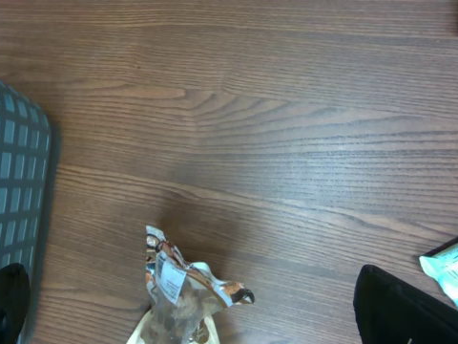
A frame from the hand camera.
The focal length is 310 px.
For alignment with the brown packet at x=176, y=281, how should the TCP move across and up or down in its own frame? 10 millimeters left / 152 millimeters down
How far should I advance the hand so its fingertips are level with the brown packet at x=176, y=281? 151 millimeters
